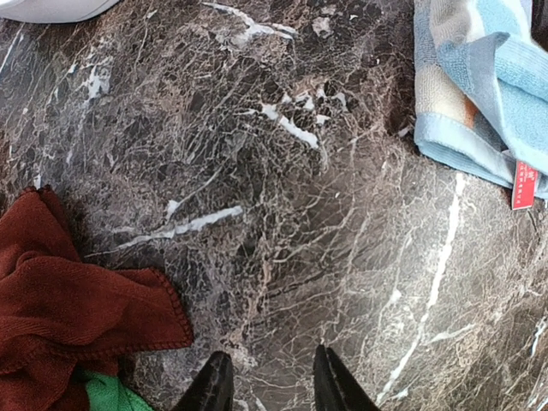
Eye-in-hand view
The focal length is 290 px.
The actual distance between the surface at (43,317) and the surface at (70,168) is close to 10 cm.
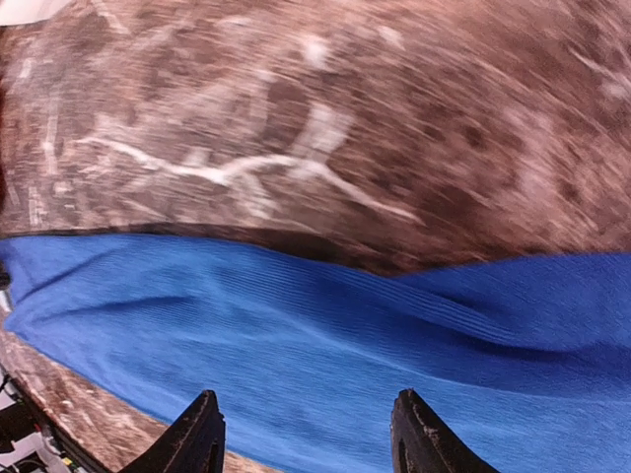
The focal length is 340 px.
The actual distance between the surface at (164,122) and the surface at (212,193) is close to 5 cm.
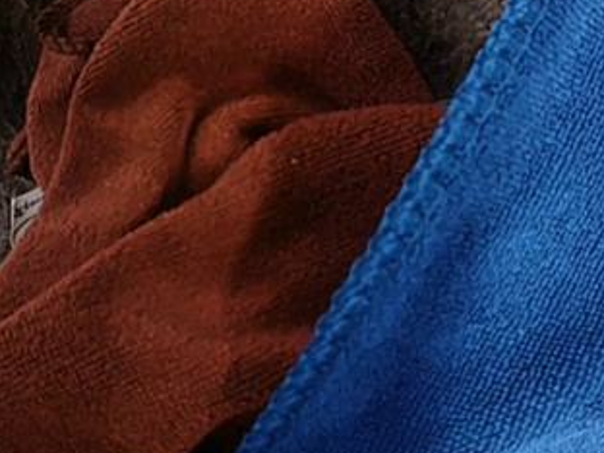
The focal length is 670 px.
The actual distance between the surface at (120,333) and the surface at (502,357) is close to 7 cm.
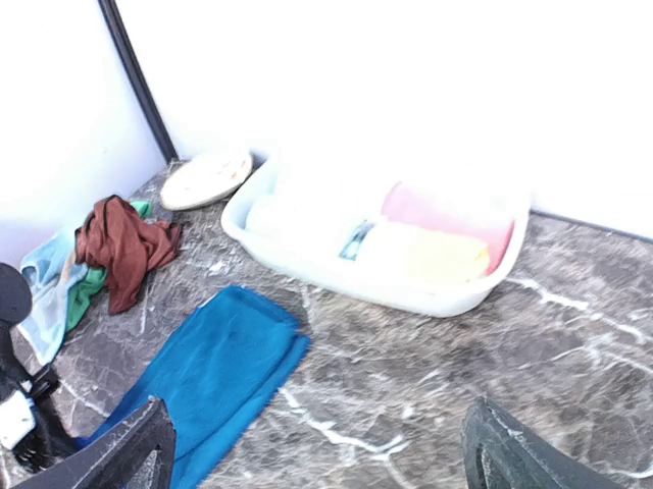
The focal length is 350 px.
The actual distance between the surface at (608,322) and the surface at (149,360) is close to 55 cm.
